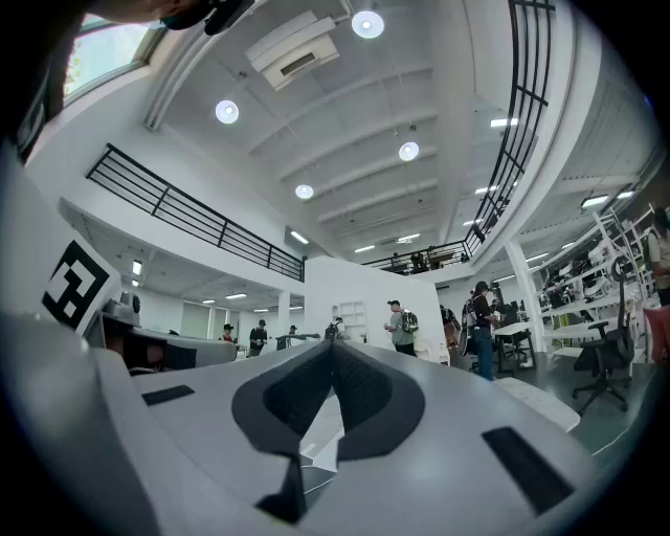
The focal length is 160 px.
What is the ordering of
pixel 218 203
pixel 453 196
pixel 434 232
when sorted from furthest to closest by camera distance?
pixel 434 232
pixel 453 196
pixel 218 203

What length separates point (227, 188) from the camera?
3331 millimetres

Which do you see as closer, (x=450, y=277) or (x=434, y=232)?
(x=450, y=277)

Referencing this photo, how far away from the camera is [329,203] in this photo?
19.717ft

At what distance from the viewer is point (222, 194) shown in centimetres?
319.0

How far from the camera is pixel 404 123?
125.83 inches

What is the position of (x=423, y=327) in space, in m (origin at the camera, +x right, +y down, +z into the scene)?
(2.023, 1.444, 3.272)

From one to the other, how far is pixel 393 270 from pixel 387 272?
1608 millimetres

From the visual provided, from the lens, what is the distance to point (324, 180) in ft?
16.584

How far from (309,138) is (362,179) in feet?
7.348

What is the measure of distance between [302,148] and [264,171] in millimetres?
1370

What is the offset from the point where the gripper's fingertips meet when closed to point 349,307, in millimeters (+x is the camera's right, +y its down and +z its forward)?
(352, 1078, 4036)

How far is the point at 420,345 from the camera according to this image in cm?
302.9

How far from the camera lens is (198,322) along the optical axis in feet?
18.025

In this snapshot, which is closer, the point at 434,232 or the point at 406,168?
the point at 406,168

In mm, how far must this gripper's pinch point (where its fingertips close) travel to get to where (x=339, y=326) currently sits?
3783

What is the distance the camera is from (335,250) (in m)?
7.839

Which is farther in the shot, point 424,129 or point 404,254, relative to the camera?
point 404,254

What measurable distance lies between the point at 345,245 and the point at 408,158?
5.715 metres

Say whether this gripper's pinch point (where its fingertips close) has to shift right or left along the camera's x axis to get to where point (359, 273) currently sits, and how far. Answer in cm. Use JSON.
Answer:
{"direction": "right", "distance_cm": 65.6}

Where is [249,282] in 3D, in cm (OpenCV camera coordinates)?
(-200.4, 39.7, 339.6)

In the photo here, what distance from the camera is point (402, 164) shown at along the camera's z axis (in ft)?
14.859

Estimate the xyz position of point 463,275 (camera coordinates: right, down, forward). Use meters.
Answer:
(4.046, 0.346, 4.260)

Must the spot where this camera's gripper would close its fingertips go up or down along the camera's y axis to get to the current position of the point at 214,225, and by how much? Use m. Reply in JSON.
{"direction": "up", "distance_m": 0.928}

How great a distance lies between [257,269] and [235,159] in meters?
3.061

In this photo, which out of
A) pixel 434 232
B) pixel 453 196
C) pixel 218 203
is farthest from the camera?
pixel 434 232

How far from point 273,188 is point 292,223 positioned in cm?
130.2
